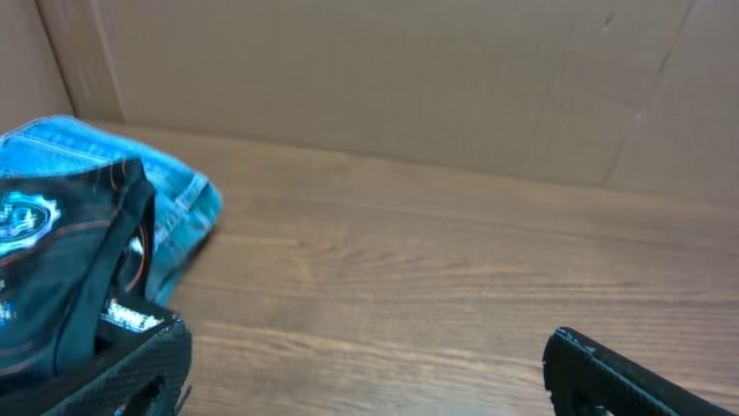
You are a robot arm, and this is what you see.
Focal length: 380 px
How far is the cloth seen at x=54, y=146 from my fingertips in millimetres? No need to be exact. Answer: Around 359 millimetres
